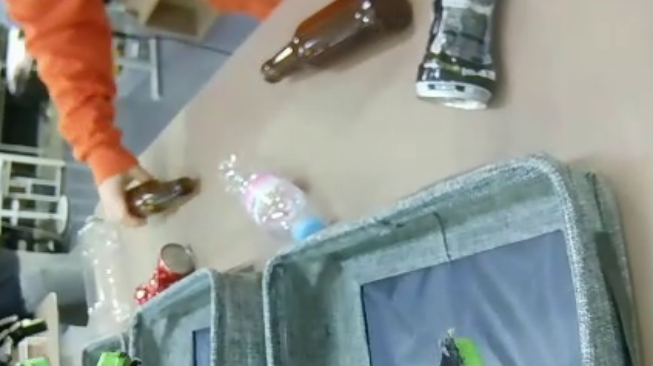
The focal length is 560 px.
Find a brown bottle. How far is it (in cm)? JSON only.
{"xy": [371, 11], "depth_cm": 44.7}
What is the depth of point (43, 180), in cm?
532.6
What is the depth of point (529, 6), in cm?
36.1
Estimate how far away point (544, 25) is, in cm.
35.1
